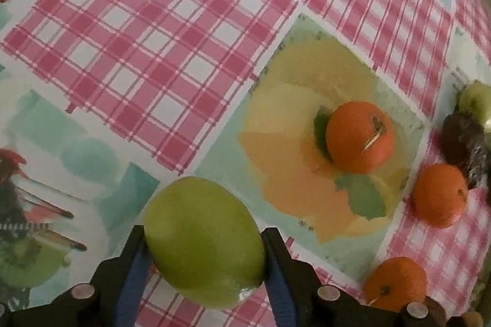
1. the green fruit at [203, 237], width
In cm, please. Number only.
3.6
